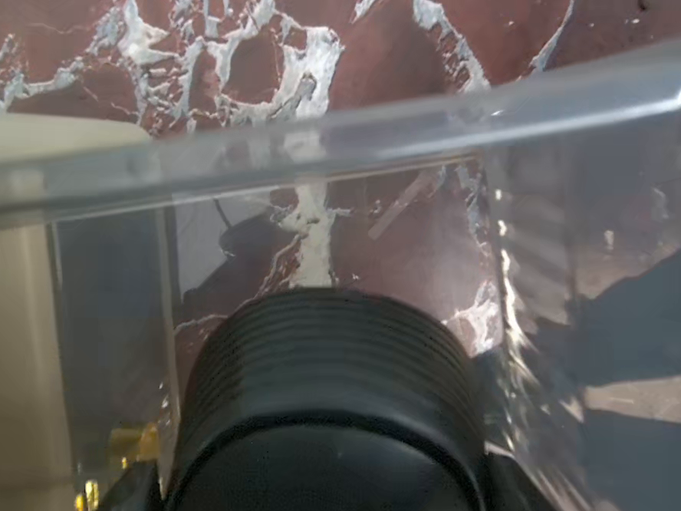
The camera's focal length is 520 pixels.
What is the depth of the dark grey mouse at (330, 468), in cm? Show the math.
Physical size: about 4.8 cm
Opposite edges: (172, 468), (485, 468)
Apparent size = 485 - 172 = 313 px
Depth = focal length * physical size / apparent size = 520 * 4.8 / 313 = 8.0 cm
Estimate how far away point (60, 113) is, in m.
0.20
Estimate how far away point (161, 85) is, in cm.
19.5
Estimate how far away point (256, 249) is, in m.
0.20
